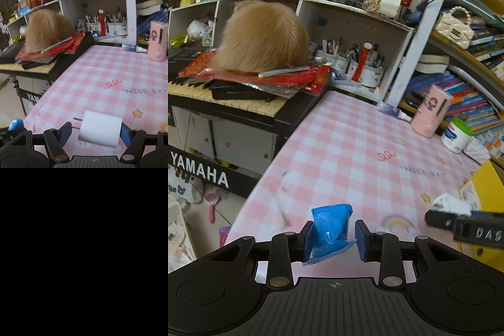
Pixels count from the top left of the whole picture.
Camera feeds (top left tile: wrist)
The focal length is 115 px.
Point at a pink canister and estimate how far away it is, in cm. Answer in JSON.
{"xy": [158, 43], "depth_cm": 36.1}
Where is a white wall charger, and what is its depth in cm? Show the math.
Pixel: (101, 129)
Edges: (96, 145), (104, 112)
Size in the image = sqrt((104 - 96)**2 + (145 - 112)**2) = 34 px
Actual size ~ 3.7 cm
Distance from the camera = focal length * actual size / size in the image = 115 * 3.7 / 34 = 12.5 cm
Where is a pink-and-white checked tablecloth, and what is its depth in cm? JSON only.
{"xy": [98, 81], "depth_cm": 37.2}
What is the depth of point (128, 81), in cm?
35.7
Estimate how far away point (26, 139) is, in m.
0.074
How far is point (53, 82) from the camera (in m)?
0.452
